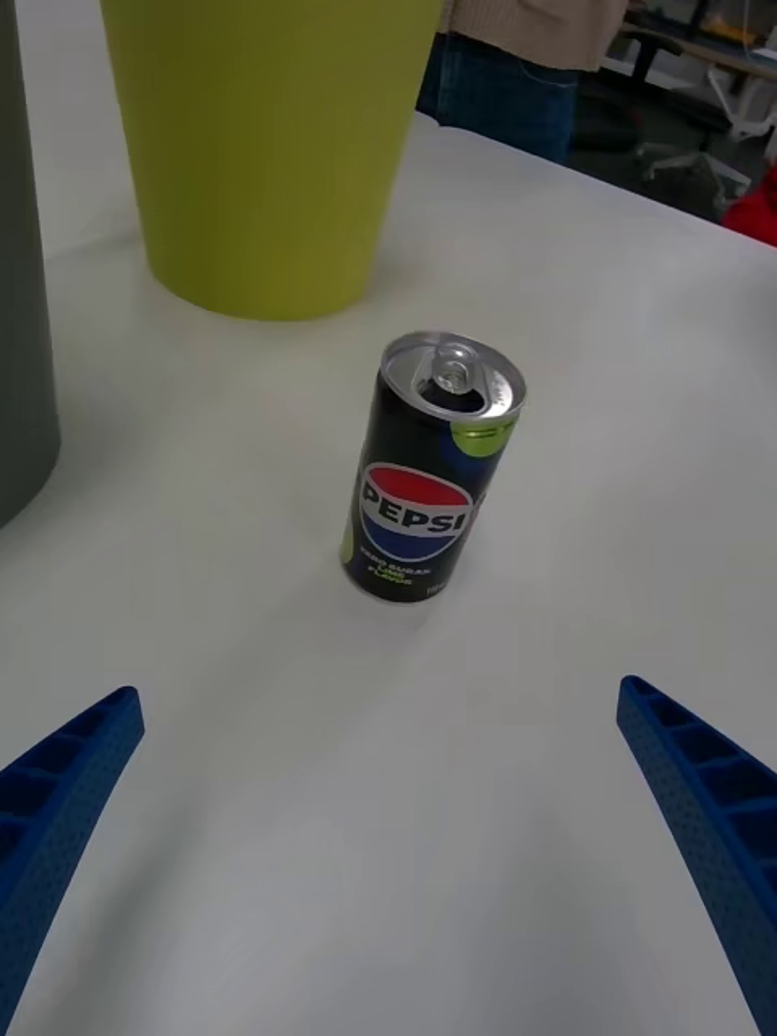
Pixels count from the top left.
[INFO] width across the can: 1.9 in
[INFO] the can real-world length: 4.4 in
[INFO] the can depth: 8.6 in
